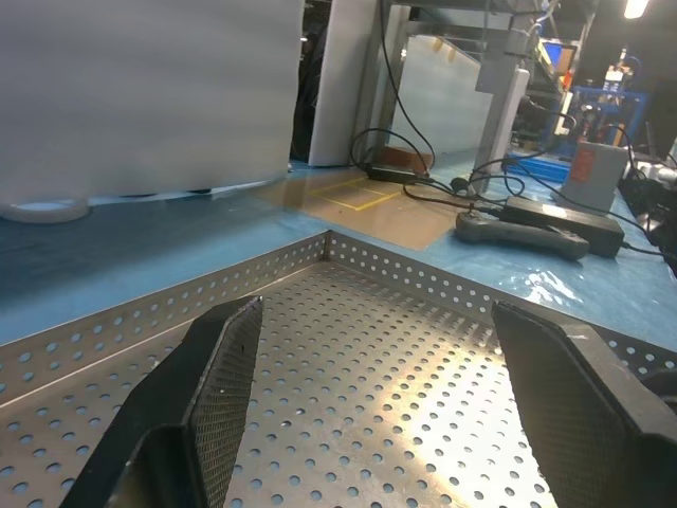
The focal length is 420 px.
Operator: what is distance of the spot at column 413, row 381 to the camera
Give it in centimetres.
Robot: 32.6 cm, roughly.
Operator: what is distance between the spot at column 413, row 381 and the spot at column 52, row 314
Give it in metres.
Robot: Roughly 0.292 m.
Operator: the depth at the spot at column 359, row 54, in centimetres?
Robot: The depth is 100.5 cm.
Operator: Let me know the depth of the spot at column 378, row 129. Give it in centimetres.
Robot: Roughly 109.8 cm from the viewpoint.
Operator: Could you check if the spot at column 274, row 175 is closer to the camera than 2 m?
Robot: yes
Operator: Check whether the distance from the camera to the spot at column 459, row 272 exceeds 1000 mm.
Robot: no
